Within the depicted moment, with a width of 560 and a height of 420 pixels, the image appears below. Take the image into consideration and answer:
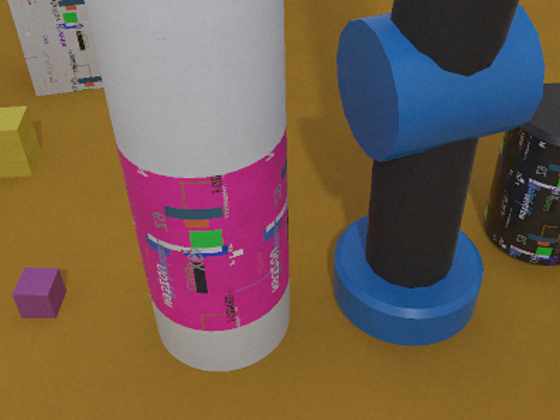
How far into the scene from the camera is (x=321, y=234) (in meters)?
0.494

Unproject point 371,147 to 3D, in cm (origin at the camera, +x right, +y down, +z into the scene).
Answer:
(4.8, -3.2, 33.9)

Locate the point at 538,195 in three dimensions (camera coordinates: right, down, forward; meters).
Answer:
(0.168, -0.009, 0.424)

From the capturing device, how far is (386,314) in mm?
400

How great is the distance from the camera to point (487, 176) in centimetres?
53.9

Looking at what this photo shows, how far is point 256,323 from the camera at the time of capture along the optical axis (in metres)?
0.389

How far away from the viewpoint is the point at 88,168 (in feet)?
1.828

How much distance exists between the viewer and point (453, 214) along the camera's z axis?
37.3 cm

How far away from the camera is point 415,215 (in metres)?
0.367

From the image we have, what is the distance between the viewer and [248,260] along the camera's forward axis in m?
0.350

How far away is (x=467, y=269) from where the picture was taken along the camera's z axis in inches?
16.46
